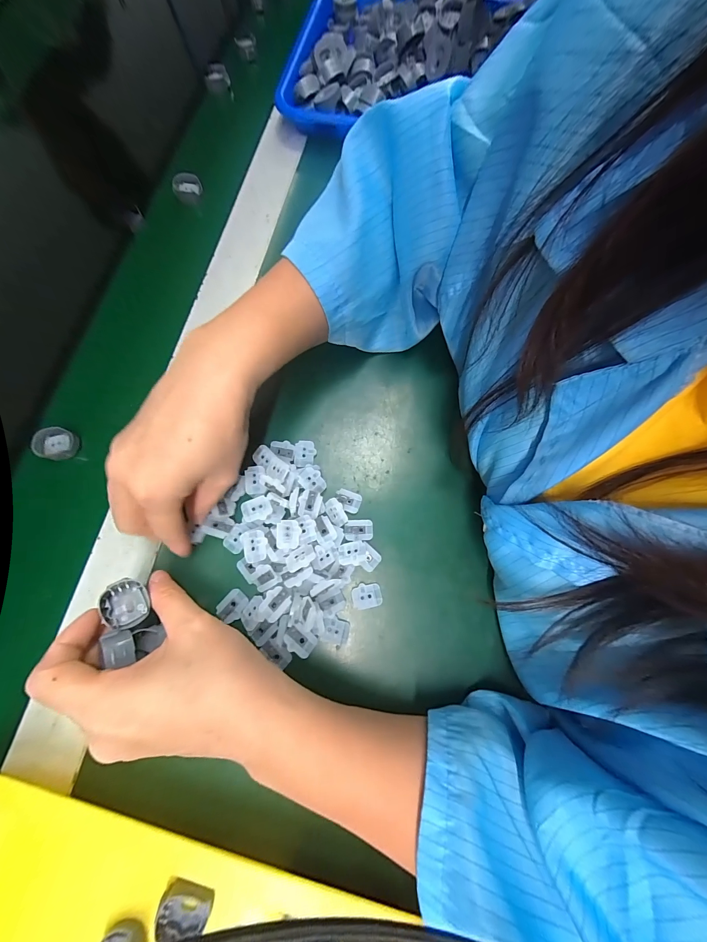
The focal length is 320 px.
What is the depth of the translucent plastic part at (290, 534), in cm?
22.5
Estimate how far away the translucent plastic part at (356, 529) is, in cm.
24.1
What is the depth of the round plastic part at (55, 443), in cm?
26.5
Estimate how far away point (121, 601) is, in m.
0.186
